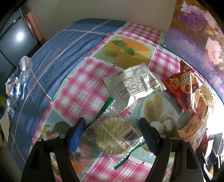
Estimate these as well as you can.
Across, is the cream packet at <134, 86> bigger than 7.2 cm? no
